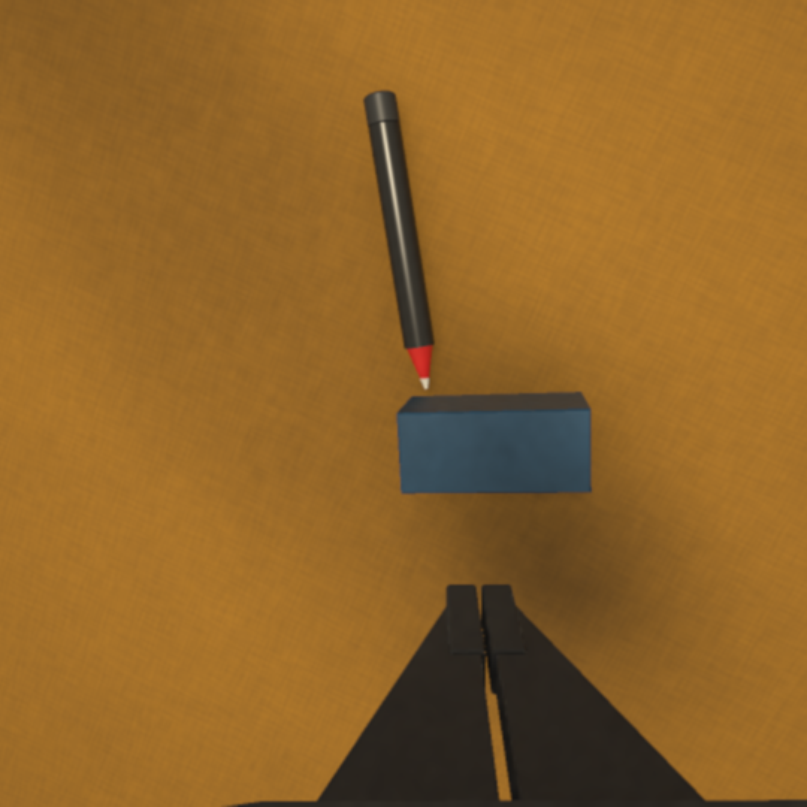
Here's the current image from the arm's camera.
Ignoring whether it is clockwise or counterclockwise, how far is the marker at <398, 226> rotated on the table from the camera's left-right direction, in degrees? 81 deg
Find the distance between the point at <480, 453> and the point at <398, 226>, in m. 0.11m
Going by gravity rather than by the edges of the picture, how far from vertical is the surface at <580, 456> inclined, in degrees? 90 deg
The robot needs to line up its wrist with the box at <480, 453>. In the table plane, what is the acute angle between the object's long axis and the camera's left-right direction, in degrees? 3 deg
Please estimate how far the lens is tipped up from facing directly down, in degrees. 14 deg
